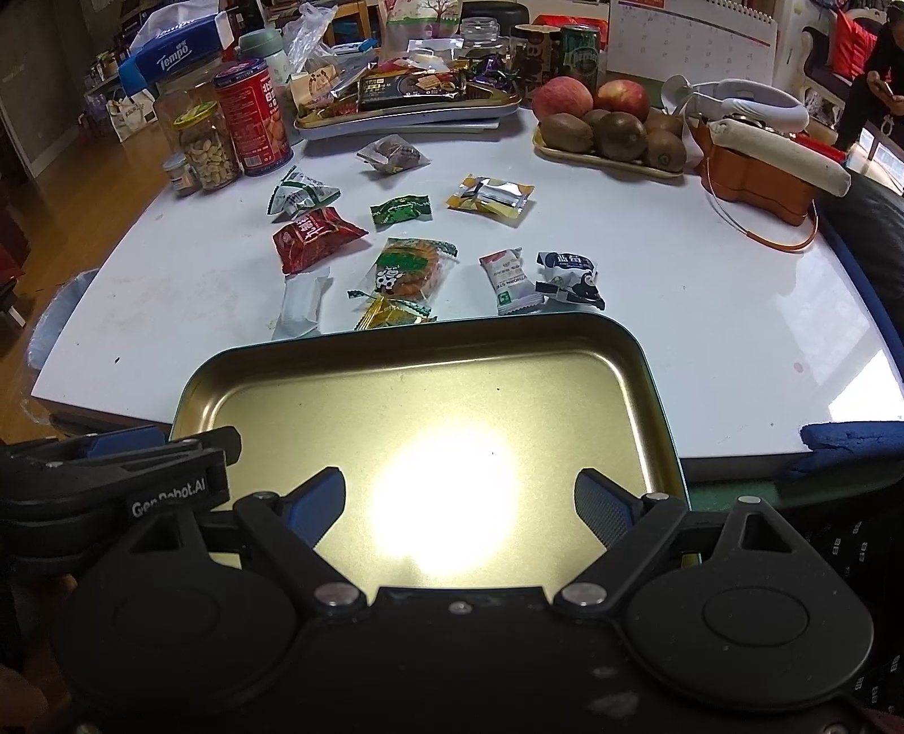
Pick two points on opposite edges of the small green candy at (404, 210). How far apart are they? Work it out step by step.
Actual size ~ 5.9 cm
Endpoints: (372, 218), (430, 204)
Apparent size = sqrt((430 - 372)**2 + (218 - 204)**2) = 60 px
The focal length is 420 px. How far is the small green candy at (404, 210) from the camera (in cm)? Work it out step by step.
Depth = focal length * actual size / apparent size = 420 * 5.9 / 60 = 41.3 cm
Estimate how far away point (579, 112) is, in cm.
44.4
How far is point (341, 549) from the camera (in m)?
0.224
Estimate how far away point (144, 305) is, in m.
0.364
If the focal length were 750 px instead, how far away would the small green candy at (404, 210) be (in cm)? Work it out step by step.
Depth = focal length * actual size / apparent size = 750 * 5.9 / 60 = 73.8 cm
